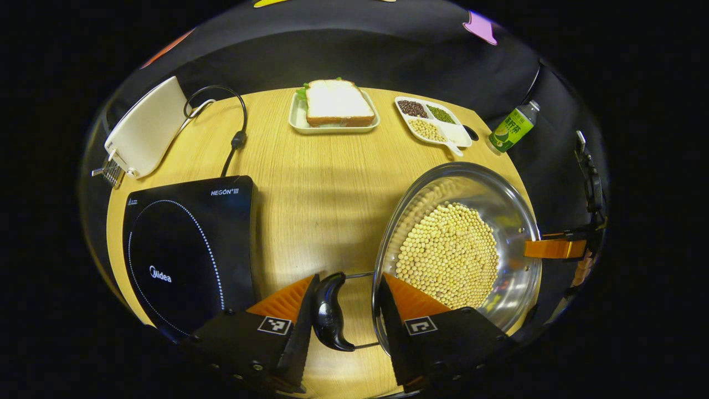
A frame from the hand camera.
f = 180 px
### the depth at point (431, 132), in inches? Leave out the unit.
11.4

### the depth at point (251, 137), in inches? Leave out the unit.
9.3

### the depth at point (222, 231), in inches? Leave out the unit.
5.5

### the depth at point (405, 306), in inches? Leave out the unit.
3.4

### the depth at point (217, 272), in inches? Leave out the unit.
4.8

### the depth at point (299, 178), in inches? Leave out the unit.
8.7

